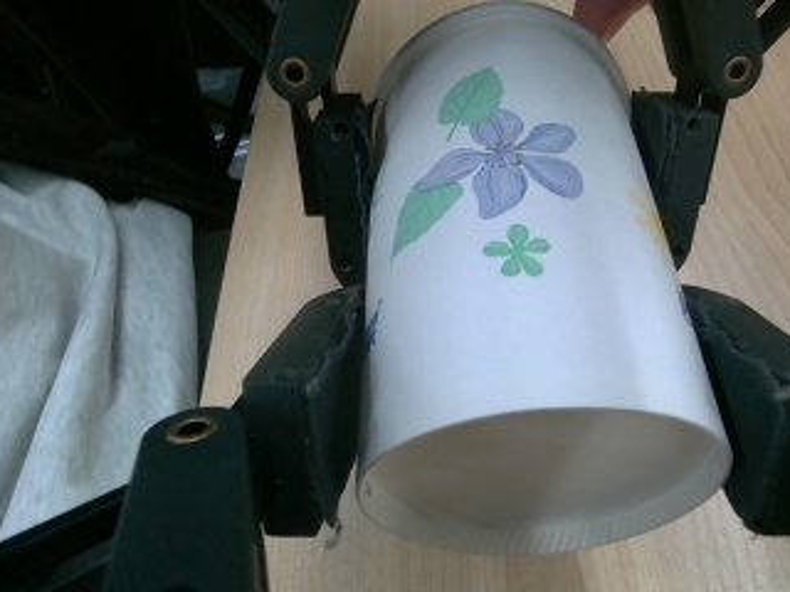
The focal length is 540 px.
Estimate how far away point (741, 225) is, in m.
0.217
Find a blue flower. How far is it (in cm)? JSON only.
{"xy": [509, 159], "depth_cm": 7.6}
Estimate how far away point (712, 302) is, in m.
0.082
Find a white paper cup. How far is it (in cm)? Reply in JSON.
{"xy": [544, 442], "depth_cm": 6.4}
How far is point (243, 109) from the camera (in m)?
0.365
